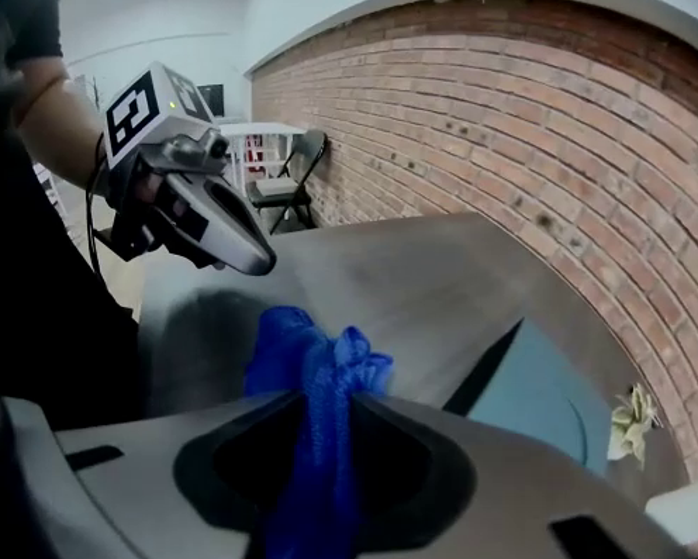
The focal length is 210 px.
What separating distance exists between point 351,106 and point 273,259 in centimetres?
120.3

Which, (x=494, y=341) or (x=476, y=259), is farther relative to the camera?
(x=476, y=259)

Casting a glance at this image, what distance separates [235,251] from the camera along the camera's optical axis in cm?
14.3

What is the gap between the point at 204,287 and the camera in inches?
8.70

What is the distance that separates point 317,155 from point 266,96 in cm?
199.1

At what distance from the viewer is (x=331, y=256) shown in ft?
1.00

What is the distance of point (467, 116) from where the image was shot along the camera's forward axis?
53.5 centimetres

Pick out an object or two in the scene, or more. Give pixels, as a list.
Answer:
- box (535,386)
- cloth (313,390)

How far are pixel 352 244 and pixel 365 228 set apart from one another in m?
0.06

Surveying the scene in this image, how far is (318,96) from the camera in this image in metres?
1.17

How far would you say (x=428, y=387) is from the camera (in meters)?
0.19

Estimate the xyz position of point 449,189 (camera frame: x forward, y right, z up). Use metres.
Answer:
(0.678, 0.348, 0.309)

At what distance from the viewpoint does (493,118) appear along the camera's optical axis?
0.48m

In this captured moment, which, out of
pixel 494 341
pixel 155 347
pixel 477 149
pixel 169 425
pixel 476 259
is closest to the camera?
pixel 169 425

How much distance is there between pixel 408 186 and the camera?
0.82 meters

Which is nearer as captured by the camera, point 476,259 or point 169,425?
point 169,425

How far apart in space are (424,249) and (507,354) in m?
0.25

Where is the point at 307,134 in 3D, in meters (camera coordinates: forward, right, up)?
(1.304, -0.267, 1.012)
